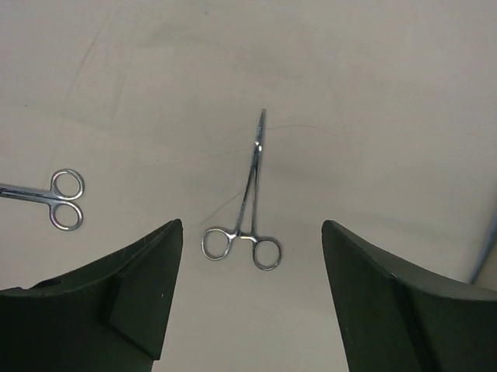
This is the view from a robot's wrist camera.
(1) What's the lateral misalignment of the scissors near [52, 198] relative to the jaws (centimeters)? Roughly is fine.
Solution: 17 centimeters left
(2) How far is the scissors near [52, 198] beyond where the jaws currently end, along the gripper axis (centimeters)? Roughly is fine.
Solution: About 8 centimeters
